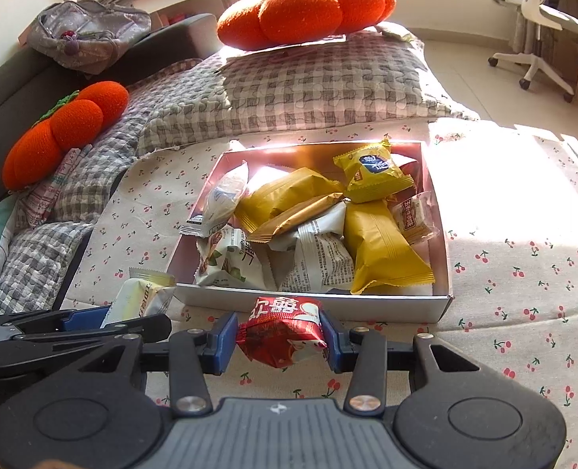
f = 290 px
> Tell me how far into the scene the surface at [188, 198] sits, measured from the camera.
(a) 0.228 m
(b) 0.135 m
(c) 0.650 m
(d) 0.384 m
d
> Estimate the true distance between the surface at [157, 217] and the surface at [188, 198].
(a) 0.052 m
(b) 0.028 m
a
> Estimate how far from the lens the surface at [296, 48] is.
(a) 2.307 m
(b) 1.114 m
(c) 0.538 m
c
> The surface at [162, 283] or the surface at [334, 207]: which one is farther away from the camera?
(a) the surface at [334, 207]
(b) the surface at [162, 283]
a
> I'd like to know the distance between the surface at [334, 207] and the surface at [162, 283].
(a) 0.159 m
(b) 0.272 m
a
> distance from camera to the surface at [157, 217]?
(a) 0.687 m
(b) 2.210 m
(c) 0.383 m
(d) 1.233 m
c
